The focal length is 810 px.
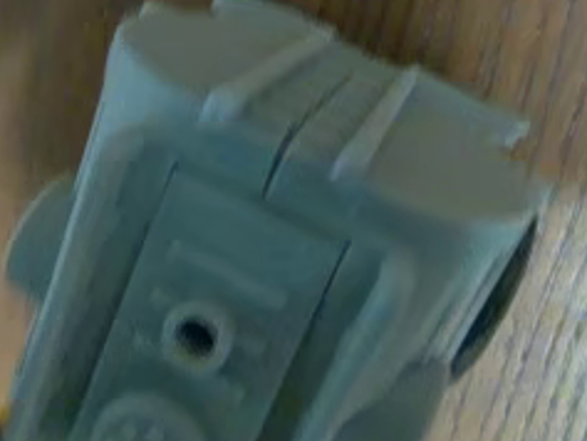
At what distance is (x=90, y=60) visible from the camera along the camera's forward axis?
0.482 ft

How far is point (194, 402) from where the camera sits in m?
0.08

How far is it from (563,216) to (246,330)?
76mm

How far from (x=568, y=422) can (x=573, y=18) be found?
0.237ft

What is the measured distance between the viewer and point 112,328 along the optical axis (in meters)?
0.08

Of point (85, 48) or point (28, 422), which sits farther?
point (85, 48)

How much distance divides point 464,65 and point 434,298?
6.3cm

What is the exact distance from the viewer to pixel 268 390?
0.08m

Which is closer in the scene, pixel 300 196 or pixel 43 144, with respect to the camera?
pixel 300 196

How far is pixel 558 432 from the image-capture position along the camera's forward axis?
0.490 feet

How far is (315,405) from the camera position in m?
0.08

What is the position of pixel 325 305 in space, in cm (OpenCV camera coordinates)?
(0.3, 0.8, 7.5)

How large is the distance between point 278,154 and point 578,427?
101 millimetres

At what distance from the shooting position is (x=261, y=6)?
128 mm

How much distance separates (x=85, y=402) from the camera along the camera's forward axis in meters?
0.09

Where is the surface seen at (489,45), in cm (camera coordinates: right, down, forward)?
(3.1, -2.8, 12.7)

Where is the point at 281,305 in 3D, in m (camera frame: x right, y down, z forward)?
(-0.001, 0.008, 0.076)

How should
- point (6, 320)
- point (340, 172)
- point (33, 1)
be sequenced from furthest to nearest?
1. point (6, 320)
2. point (33, 1)
3. point (340, 172)

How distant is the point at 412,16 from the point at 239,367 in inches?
2.86

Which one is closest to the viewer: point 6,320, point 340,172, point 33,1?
point 340,172

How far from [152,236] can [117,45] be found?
19 mm

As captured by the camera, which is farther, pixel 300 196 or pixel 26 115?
pixel 26 115

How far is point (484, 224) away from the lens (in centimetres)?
7.6
